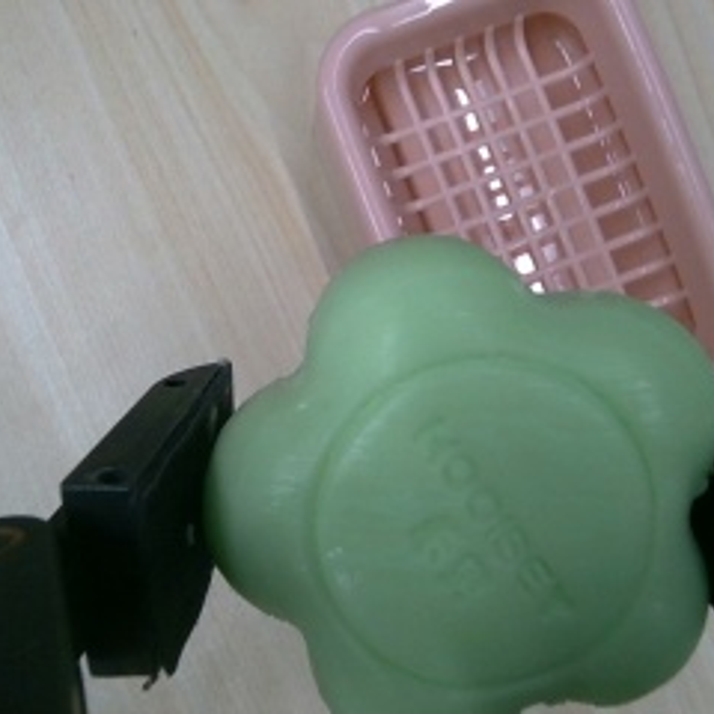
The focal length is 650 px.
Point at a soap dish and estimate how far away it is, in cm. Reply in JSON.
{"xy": [507, 141], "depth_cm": 18.3}
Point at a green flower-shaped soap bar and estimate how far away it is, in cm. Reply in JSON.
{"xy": [459, 477], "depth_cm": 5.9}
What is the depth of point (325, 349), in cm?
6.3
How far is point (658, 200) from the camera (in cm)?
17.2
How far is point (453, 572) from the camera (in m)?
0.060
